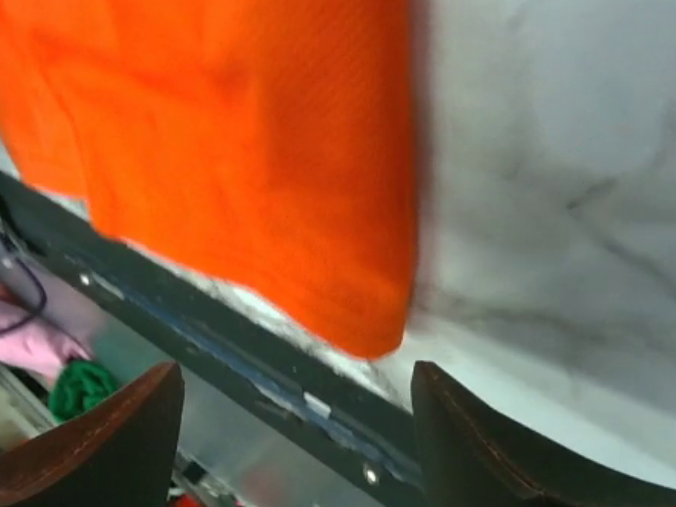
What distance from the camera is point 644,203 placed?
0.098 m

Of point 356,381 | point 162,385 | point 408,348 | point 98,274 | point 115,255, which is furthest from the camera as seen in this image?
point 98,274

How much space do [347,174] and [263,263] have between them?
55 mm

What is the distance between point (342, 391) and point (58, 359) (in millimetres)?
590

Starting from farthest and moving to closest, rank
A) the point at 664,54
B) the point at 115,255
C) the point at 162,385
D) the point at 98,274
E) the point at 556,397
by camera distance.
1. the point at 98,274
2. the point at 115,255
3. the point at 556,397
4. the point at 162,385
5. the point at 664,54

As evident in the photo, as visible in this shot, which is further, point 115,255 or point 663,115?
point 115,255

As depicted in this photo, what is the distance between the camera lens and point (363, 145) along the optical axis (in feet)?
0.388

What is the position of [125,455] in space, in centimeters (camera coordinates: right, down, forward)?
(-3.7, 3.5, 10.1)

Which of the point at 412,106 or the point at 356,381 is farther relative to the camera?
the point at 356,381

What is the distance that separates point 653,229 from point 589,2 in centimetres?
3.9

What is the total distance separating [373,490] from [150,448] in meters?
0.221

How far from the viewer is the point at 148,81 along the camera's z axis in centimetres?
14.8

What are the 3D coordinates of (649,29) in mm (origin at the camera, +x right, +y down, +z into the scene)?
(40, -29, 80)

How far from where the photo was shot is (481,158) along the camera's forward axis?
113 mm

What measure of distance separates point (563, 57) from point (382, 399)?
0.519 ft

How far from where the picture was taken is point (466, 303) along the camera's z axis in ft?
0.481

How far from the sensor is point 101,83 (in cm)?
15.8

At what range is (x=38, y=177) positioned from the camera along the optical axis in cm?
23.6

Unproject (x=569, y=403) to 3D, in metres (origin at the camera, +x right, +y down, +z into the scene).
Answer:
(0.057, 0.037, 0.147)

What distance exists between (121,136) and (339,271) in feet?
0.246

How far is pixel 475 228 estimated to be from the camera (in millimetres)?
127

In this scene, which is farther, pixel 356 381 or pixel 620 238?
pixel 356 381

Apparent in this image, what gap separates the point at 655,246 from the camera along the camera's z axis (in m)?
0.102
